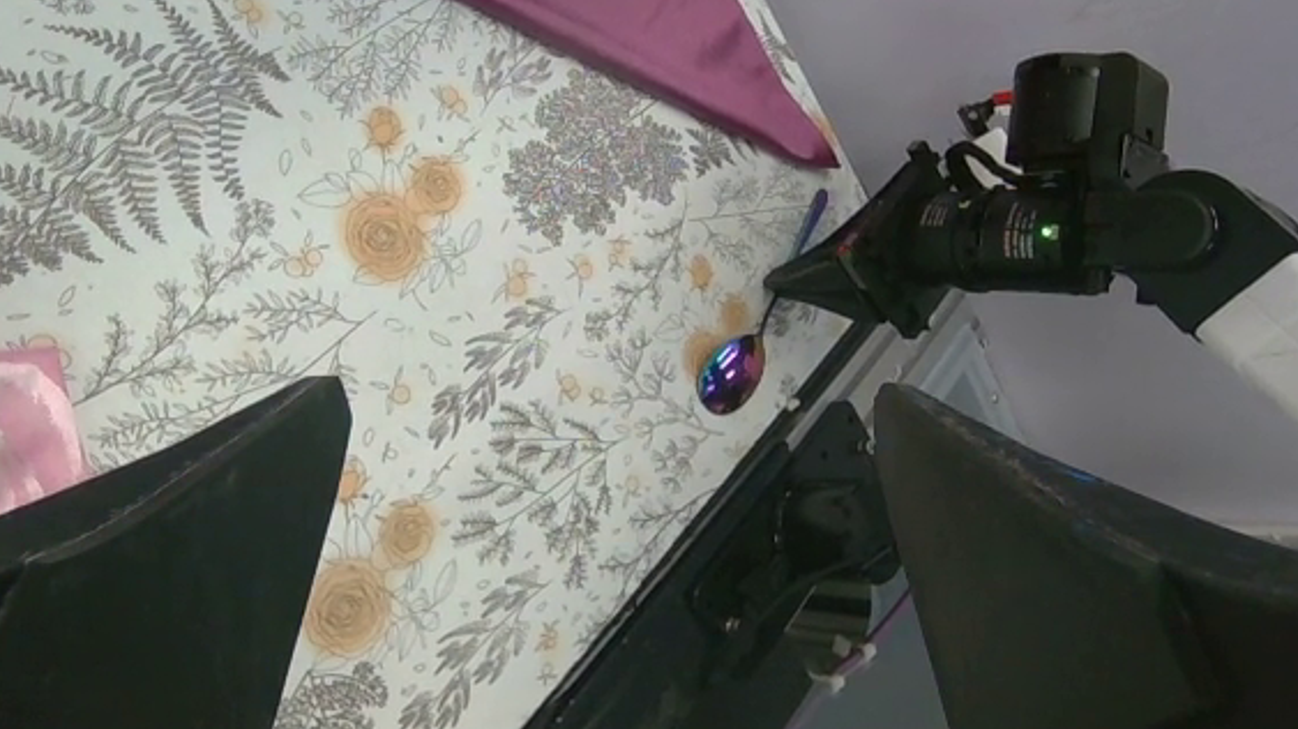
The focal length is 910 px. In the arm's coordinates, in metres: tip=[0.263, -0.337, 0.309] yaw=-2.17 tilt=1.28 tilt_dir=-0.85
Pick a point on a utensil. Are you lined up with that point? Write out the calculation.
Utensil: at (729, 377)
Where the gripper would land, going straight down: (152, 500)
Gap right in the image: about 0.319 m
Gap up in the image: about 0.095 m
Image right, in the arm's axes = (cos(yaw), sin(yaw)) = (cos(-2.17), sin(-2.17)) = (-0.564, -0.826)
Image up, in the arm's axes = (-sin(yaw), cos(yaw)) = (0.826, -0.564)
Move = gap right * image right + gap up * image up = 0.319 * (-0.564, -0.826) + 0.095 * (0.826, -0.564) = (-0.101, -0.317) m
Target = tip + move = (0.263, -0.337) + (-0.101, -0.317) = (0.162, -0.654) m
Length of the move = sqrt((-0.101)^2 + (-0.317)^2) = 0.333 m
Lined up (within 0.02 m)? 0.333 >= 0.02, so no
